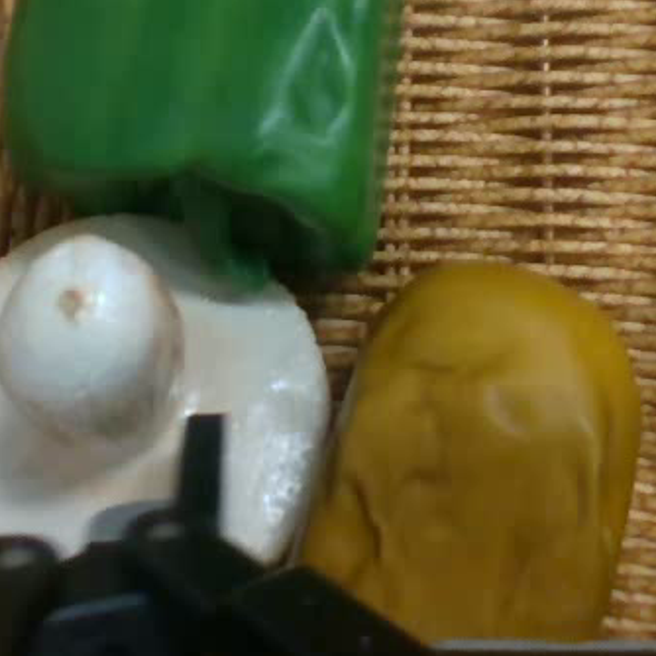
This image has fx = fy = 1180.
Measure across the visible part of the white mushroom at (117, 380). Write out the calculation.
Real size ≈ 5.0 cm
Edges: (117, 217), (117, 505)
Apparent size = 505 − 217 = 288 px
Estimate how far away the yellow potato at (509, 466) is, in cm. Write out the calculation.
Real size ≈ 4.5 cm
Edges: (338, 414), (629, 503)
Apparent size = √((629 − 338)² + (503 − 414)²) = 304 px
Depth = focal length × real size ÷ apparent size = 1180 × 4.5 ÷ 304 = 17.5 cm
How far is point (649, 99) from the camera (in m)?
0.234
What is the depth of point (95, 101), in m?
0.192
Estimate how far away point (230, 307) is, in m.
0.208
